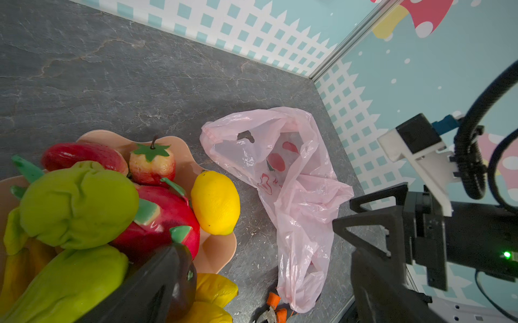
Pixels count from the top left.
<question>Compute the offset of the red apple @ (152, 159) from the fingertips (where they meet when closed) in the camera frame, x right, y down, z forward, in m.</question>
<answer>(-0.146, -0.047, 0.146)</answer>
<question>Assuming camera axes x right, y down, z forward, what's the position vector of the lemon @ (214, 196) with respect to the gripper fingertips, in m?</question>
<answer>(-0.062, 0.000, 0.146)</answer>
